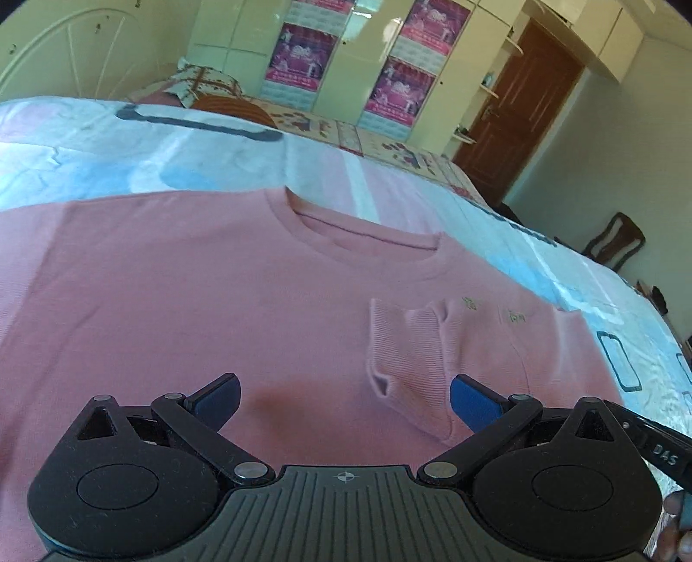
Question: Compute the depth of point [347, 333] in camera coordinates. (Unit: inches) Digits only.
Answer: 7.8

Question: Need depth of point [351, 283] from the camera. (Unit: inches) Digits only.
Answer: 9.1

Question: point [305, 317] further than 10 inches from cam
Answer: no

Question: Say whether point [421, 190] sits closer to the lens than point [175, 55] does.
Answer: yes

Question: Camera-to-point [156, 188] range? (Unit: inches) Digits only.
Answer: 9.0

